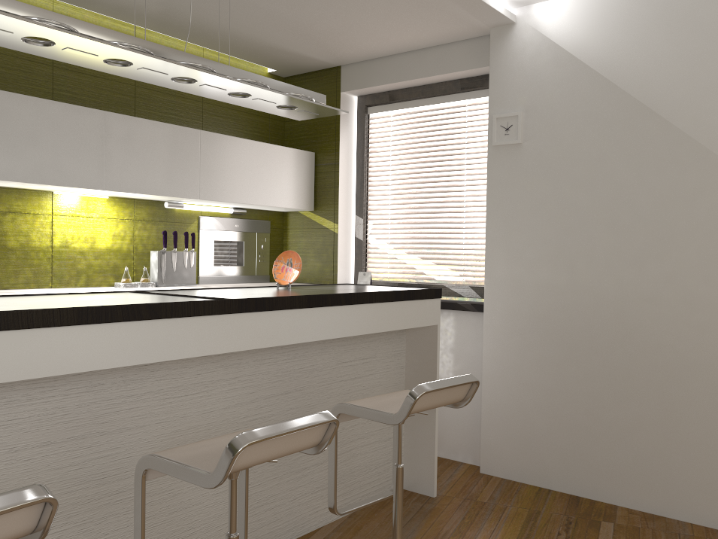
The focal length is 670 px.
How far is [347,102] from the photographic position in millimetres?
4907

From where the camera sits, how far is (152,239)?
4276mm

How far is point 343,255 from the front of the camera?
4.92m

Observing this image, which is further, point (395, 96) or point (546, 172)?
point (395, 96)

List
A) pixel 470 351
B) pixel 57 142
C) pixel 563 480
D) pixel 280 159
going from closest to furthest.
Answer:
1. pixel 57 142
2. pixel 563 480
3. pixel 470 351
4. pixel 280 159

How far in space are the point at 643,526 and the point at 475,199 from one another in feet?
7.06

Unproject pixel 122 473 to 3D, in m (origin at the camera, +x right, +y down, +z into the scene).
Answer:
(-0.83, 0.71, 2.34)

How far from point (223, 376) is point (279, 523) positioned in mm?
774

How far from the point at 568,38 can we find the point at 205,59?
2.08 meters

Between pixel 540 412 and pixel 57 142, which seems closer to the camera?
pixel 57 142

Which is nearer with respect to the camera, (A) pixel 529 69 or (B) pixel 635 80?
(B) pixel 635 80

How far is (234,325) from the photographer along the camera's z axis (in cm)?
246

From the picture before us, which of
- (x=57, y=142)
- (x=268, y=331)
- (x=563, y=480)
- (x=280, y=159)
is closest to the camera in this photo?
(x=268, y=331)

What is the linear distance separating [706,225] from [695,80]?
0.72 m

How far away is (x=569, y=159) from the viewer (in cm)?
368

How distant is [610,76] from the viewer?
3542 mm

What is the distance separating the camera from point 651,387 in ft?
11.2

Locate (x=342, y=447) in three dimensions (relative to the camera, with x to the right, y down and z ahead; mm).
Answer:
(-82, 881, 3295)

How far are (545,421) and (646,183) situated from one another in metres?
1.41

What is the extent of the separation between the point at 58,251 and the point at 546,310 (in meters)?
2.79

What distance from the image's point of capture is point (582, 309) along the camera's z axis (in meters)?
3.64

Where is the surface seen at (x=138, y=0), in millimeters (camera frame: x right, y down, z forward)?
(-1198, -1461, 3644)

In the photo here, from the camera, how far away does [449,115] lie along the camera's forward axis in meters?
13.7
